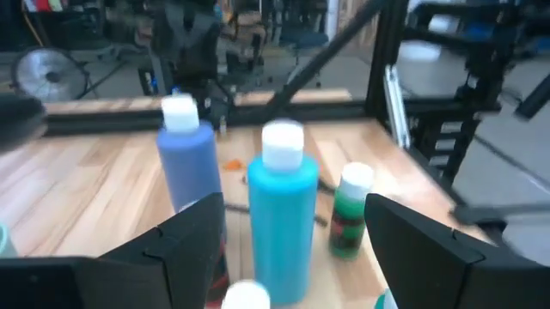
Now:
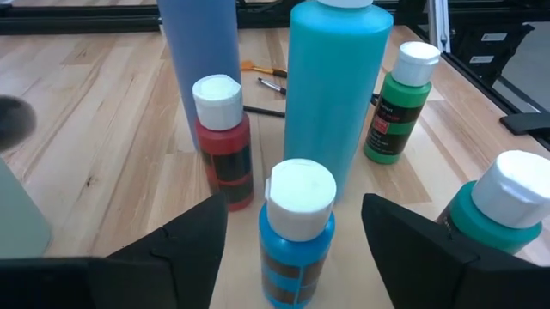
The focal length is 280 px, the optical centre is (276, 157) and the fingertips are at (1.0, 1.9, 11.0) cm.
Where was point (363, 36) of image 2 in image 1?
[300, 189]
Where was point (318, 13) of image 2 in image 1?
[268, 173]
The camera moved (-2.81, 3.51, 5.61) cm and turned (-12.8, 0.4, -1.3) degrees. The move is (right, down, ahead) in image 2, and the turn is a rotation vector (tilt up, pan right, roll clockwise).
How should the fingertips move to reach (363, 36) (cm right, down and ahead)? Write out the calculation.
Match in image 1: (300, 189)
Lens distortion: small
With the camera's turn undone = (300, 189) rotated by (12.8, -0.4, 1.3) degrees = (298, 127)
Parallax in y = 127 − 36 = 91 px
Pixels from centre = 127 − 157 = -30 px
Depth = (focal length × move down − pixels from centre × move ahead) ÷ parallax = (280 × 3.51 − (-30) × 5.61) ÷ 91 = (982.8 − (-168.3)) ÷ 91 = 1151.1 ÷ 91 = 12.6 cm
Right of the camera = (x − centre x) × depth ÷ focal length = (363 − 276) × 12.6 ÷ 280 = 3.9 cm
Down from the camera = (y − centre y) × depth ÷ focal length = (36 − 157) × 12.6 ÷ 280 = -5.4 cm
Offset = (right, down, depth) − fingertips = (3.9, -5.4, 12.6) − (1.0, 1.9, 11.0) = (2.9, -7.3, 1.6) cm
Between the fingers? no
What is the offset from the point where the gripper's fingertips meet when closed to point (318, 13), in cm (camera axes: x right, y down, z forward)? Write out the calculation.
Match in image 1: (268, 173)
Lens distortion: small
With the camera's turn undone = (268, 173) rotated by (12.8, -0.4, 1.3) degrees = (266, 110)
Parallax in y = 110 − 13 = 97 px
Pixels from centre = 110 − 157 = -47 px
Depth = (focal length × move down − pixels from centre × move ahead) ÷ parallax = (280 × 3.51 − (-47) × 5.61) ÷ 97 = (982.8 − (-263.67)) ÷ 97 = 1246.47 ÷ 97 = 12.9 cm
Right of the camera = (x − centre x) × depth ÷ focal length = (318 − 276) × 12.9 ÷ 280 = 1.9 cm
Down from the camera = (y − centre y) × depth ÷ focal length = (13 − 157) × 12.9 ÷ 280 = -6.6 cm
Offset = (right, down, depth) − fingertips = (1.9, -6.6, 12.9) − (1.0, 1.9, 11.0) = (0.9, -8.5, 1.9) cm
Between the fingers? no
